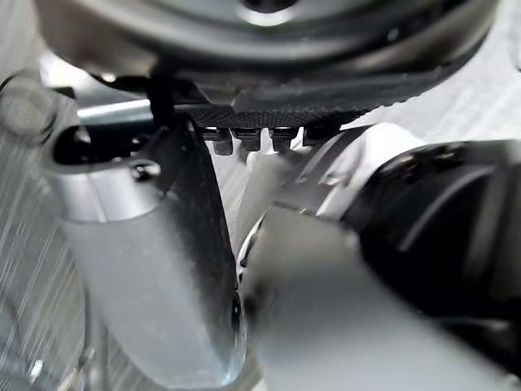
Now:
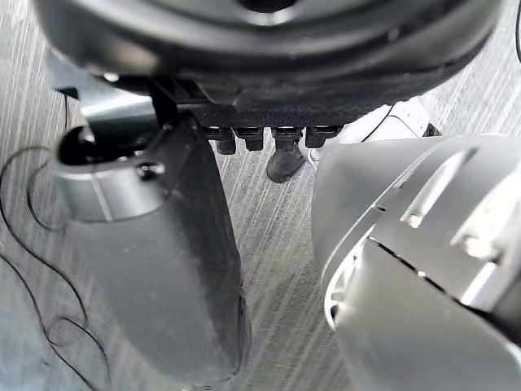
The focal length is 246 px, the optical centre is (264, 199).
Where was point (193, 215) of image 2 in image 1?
on the gripper
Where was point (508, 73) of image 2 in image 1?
[426, 122]
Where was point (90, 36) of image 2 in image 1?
on the gripper
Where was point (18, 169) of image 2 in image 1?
out of view
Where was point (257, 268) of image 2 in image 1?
hidden
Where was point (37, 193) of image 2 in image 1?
out of view
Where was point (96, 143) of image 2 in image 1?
on the gripper
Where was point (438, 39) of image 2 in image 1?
on the gripper
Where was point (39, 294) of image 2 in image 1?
out of view
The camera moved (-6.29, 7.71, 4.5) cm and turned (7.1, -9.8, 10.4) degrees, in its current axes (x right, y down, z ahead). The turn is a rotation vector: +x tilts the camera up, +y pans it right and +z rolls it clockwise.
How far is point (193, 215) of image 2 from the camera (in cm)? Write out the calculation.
In image 1: it moves with the camera, so can't triangulate
Depth by eye ≈ 5.0 cm
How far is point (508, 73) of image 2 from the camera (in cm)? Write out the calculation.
In image 1: (426, 122)
Lens distortion: too large to triangulate
Depth by eye ≈ 54.2 cm
